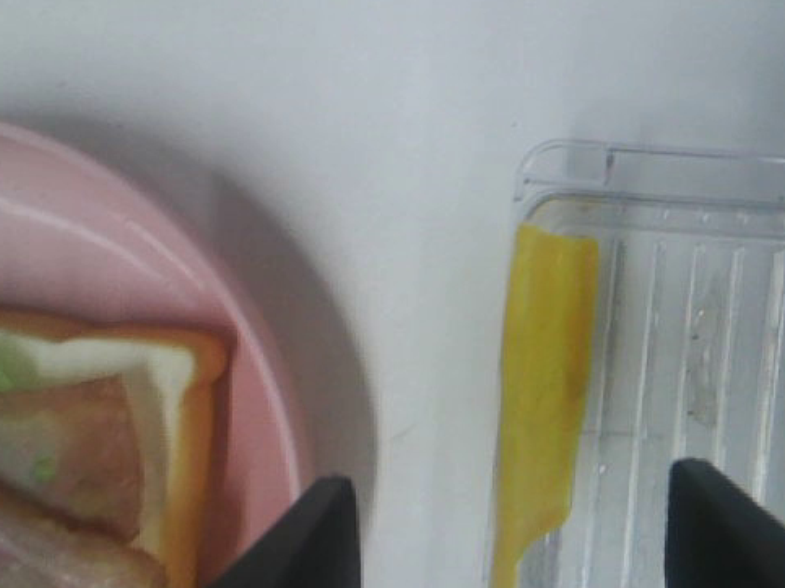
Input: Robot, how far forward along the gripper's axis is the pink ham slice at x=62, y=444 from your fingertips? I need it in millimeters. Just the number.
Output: 85
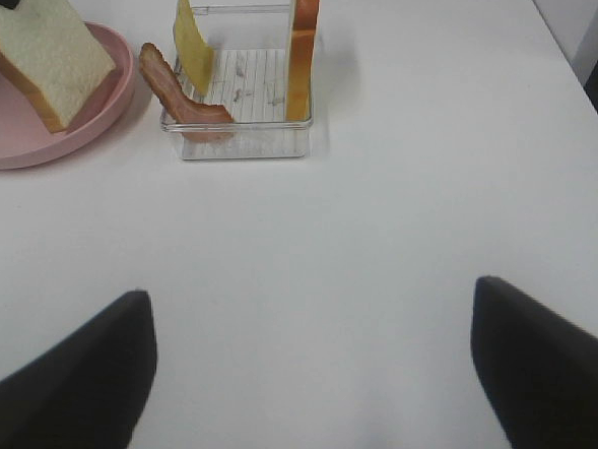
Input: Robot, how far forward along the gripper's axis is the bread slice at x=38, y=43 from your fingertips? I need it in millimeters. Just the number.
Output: 363
